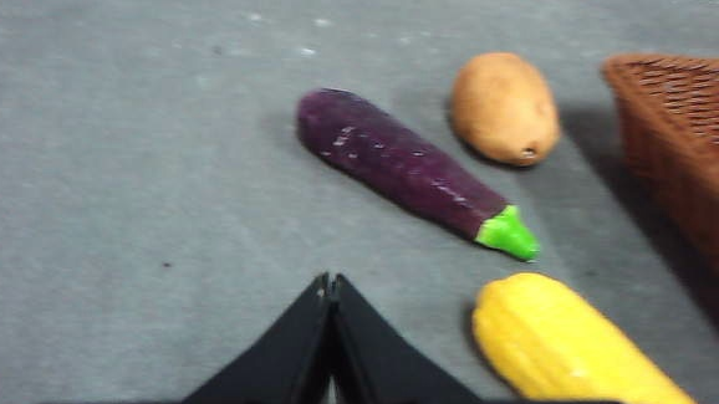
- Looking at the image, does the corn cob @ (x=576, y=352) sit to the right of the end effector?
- yes
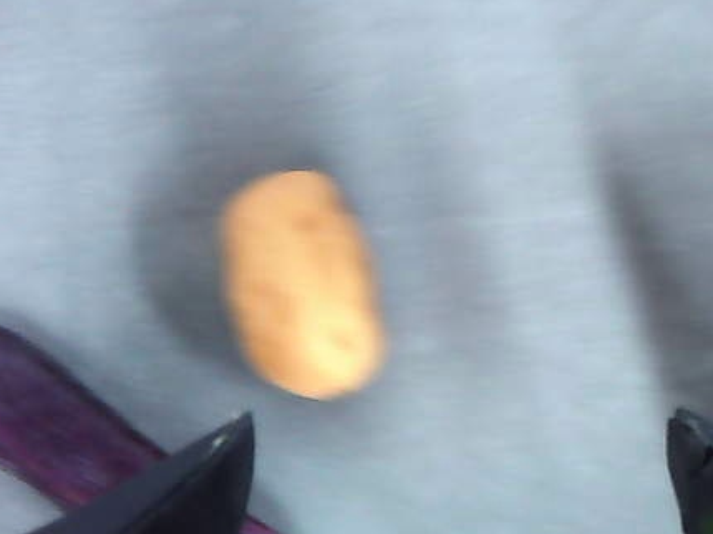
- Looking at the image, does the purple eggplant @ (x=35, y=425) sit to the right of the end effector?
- no
